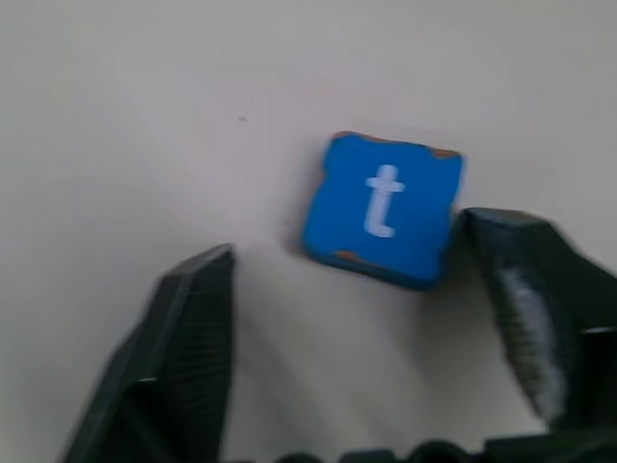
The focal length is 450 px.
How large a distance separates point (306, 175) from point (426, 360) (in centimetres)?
5.2

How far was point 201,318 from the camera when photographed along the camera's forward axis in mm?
78

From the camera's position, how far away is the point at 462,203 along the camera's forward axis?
10.9 cm

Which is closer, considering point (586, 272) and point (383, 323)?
point (586, 272)

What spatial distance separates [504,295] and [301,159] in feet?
0.19

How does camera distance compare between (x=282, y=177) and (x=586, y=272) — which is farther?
(x=282, y=177)

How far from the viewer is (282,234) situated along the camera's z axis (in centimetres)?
11.1

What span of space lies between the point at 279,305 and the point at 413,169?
0.04m

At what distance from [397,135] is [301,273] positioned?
4.3 centimetres

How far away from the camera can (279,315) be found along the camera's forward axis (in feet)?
0.35

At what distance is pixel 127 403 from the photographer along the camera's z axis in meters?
0.06

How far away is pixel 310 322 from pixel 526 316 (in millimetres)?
46

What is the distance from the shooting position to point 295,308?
0.11m

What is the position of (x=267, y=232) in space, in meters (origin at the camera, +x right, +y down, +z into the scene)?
(-0.010, 0.000, 0.112)

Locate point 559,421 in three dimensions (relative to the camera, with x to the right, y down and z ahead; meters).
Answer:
(0.038, 0.029, 0.070)

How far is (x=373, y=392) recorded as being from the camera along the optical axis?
98 millimetres

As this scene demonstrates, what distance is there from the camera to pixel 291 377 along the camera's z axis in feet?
0.33

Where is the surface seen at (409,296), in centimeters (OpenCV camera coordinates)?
(2.3, 1.5, 10.4)

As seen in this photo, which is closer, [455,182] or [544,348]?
[544,348]

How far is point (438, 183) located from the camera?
0.10m
